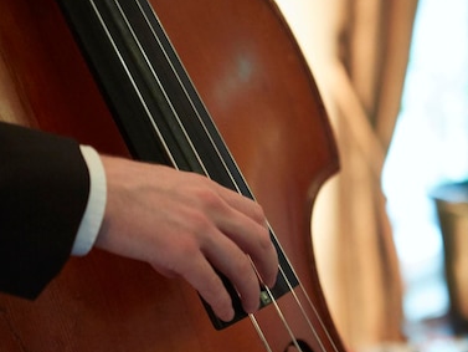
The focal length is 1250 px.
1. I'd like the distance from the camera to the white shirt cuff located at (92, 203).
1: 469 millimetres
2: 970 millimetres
2
